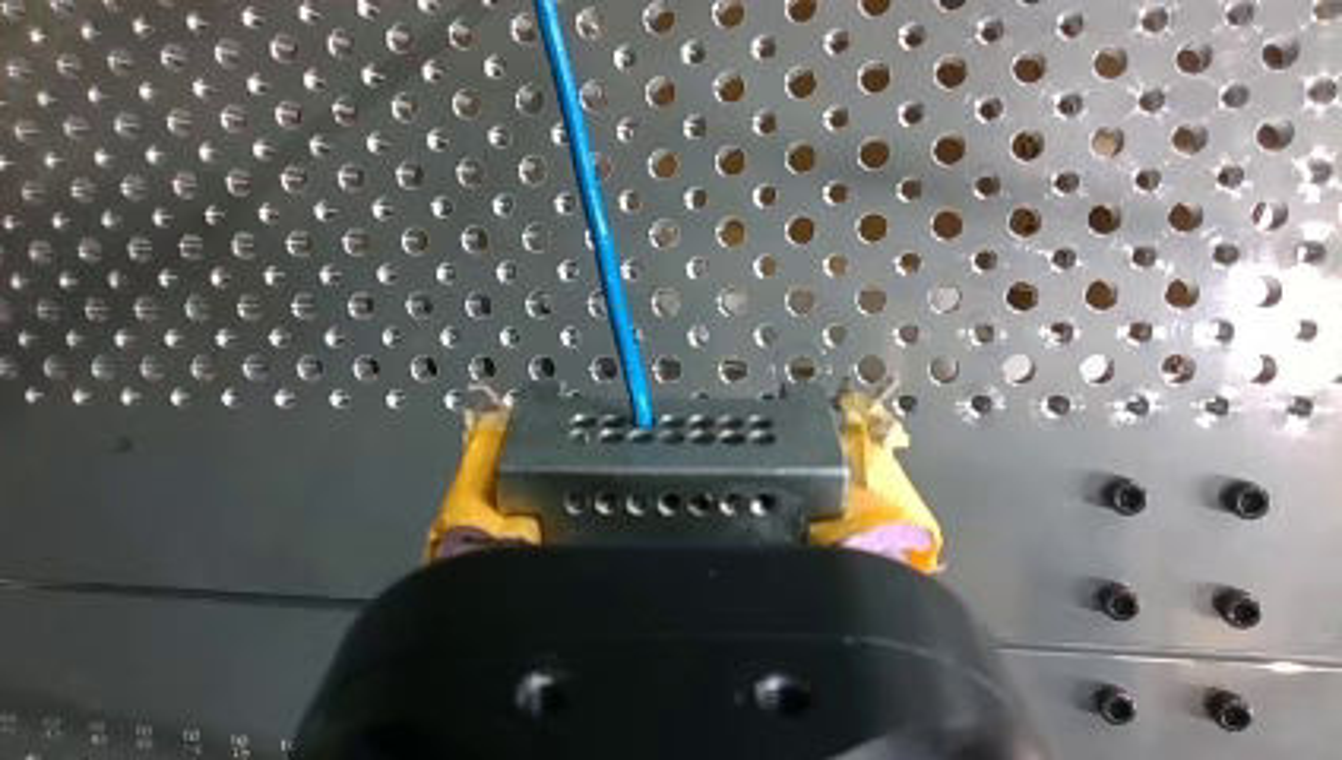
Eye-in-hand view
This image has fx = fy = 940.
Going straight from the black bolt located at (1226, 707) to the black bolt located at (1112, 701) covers 29 millimetres.
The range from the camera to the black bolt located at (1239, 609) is 259 millimetres.
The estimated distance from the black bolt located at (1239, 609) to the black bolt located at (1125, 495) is 43 millimetres.
